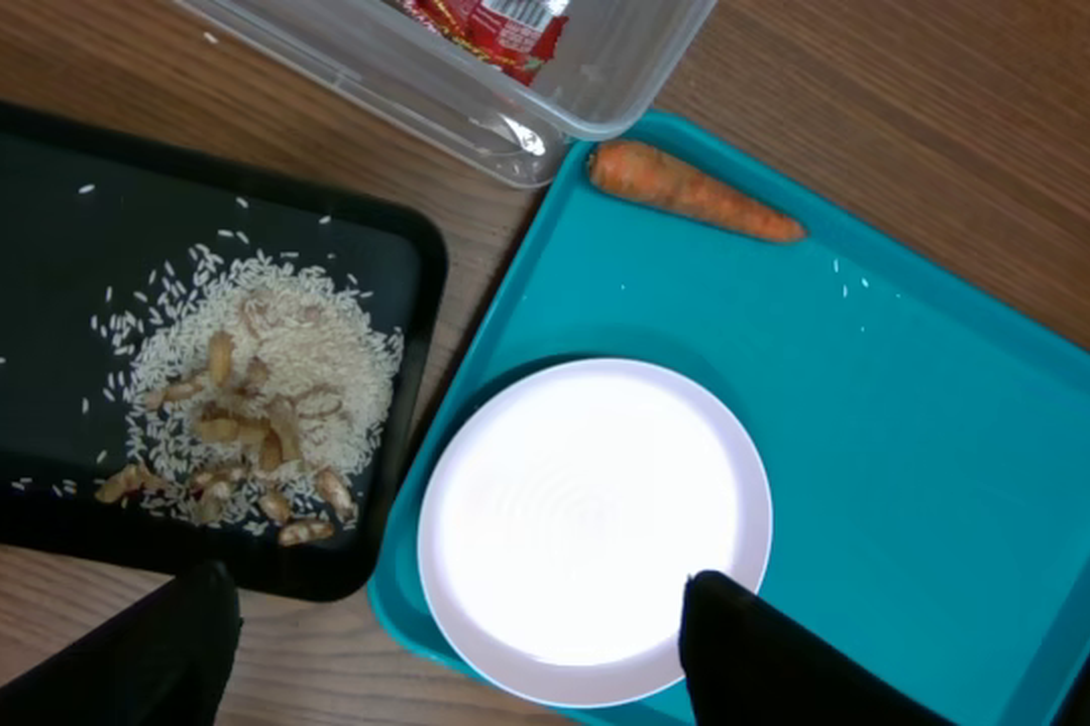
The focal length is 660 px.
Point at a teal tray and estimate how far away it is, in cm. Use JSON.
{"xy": [919, 406], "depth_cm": 36.9}
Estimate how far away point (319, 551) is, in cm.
33.8
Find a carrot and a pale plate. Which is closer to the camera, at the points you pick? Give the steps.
Carrot: at (642, 174), depth ≈ 30.9 cm
Pale plate: at (596, 497), depth ≈ 34.8 cm
Comparison: 30.9 < 34.8
Closer to the camera: carrot
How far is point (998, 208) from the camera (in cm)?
36.3
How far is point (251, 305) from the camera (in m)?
0.32
